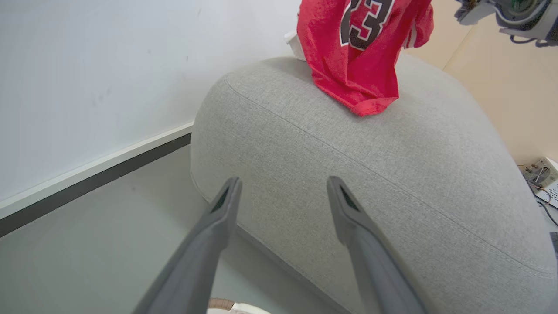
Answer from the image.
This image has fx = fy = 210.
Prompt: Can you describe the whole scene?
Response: Two dark gripper fingers point toward a large, rounded, grey fabric seat on a grey floor. A red garment with a number on it hangs over the top of the seat. Behind it are a pale wall with a dark strip along its base and, to the right, a beige surface with some cables and equipment.

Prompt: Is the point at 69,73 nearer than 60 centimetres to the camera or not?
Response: Yes

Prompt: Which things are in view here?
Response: Gripper fingers, a grey cushioned seat, a red numbered jersey, walls, a floor, cables and some equipment

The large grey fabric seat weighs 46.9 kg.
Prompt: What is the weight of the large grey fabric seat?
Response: 46.9 kg

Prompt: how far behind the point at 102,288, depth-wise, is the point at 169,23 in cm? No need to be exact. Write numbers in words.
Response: Seven centimetres

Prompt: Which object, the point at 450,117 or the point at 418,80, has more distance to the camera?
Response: The point at 418,80

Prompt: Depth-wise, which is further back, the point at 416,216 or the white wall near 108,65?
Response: The white wall near 108,65

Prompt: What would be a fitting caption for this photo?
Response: A gripper reaches toward a rounded grey cushioned seat with a piece of clothing draped on it.

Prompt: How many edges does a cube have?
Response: 12 edges

